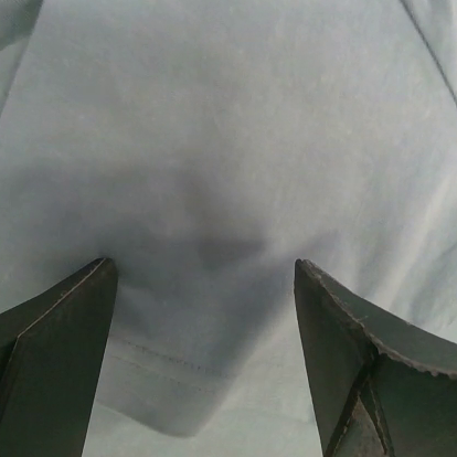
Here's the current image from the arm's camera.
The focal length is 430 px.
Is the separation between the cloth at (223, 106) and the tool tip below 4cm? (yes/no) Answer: No
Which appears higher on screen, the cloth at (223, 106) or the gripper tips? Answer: The cloth at (223, 106)
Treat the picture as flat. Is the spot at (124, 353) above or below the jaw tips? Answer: Below
